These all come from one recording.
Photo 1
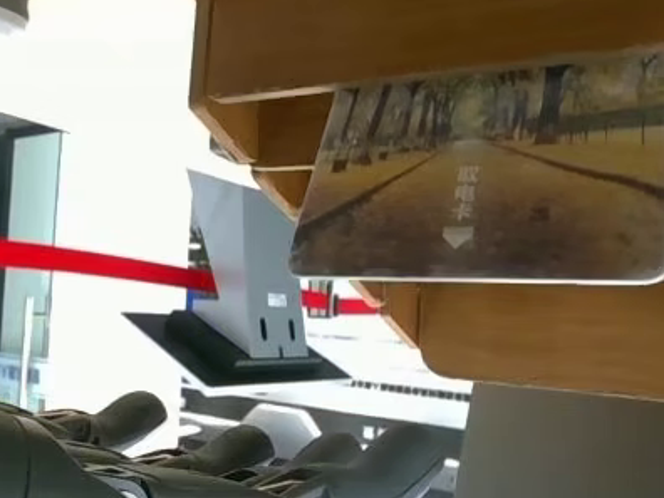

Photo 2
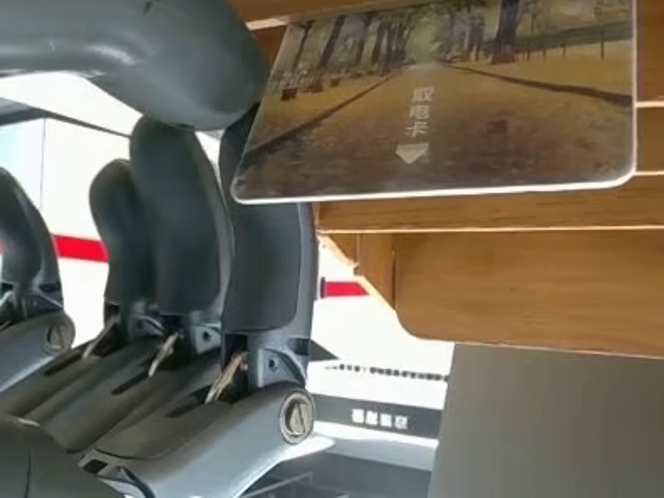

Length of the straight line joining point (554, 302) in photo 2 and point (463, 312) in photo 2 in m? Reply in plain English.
Approximately 0.026 m.

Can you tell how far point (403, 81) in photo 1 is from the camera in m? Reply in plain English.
Around 0.123 m.

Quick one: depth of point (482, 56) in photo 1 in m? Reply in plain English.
Close to 0.116 m.

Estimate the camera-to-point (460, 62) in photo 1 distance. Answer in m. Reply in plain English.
0.117 m.

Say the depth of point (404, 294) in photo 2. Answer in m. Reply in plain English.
0.233 m.

